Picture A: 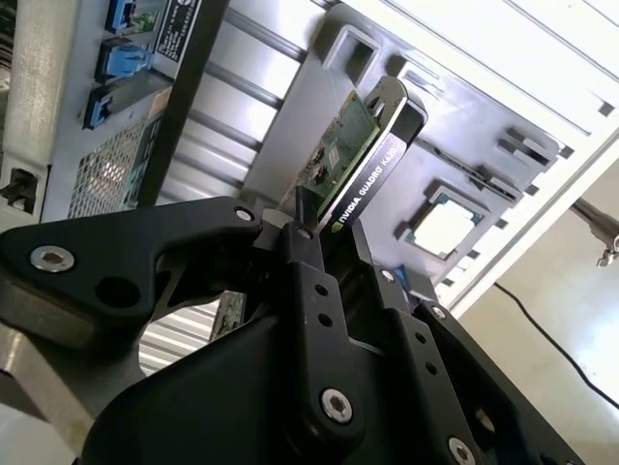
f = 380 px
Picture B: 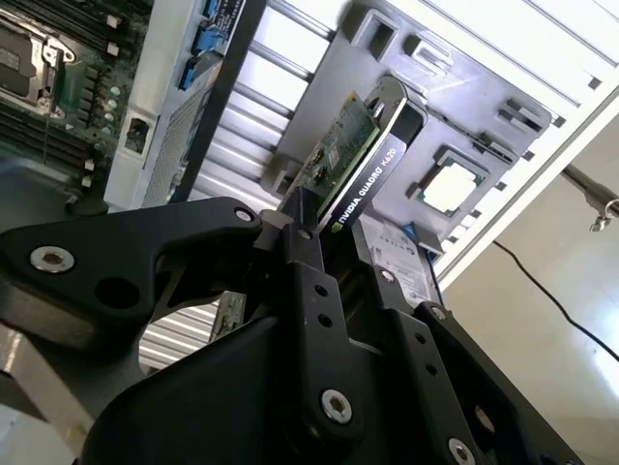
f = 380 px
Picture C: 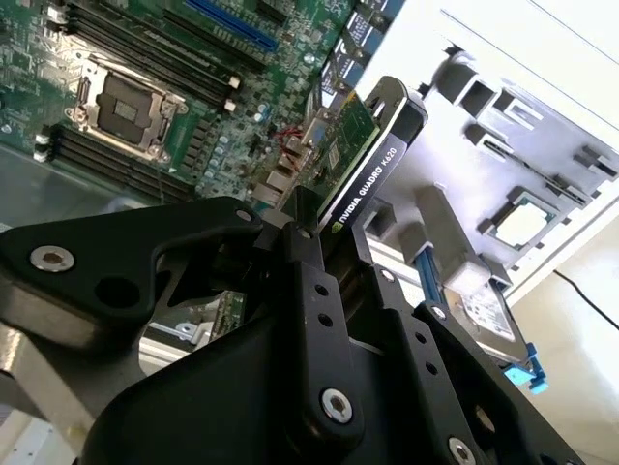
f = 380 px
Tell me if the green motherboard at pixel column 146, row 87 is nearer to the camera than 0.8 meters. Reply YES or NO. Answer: YES
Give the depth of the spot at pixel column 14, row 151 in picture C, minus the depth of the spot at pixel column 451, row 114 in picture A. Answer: 0.076 meters
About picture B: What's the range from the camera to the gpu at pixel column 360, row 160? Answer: 0.125 meters
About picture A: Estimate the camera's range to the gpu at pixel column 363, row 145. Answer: 0.127 meters
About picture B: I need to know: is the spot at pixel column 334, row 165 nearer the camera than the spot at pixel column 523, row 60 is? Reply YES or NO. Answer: YES
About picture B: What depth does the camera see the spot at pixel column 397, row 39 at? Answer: 0.326 meters
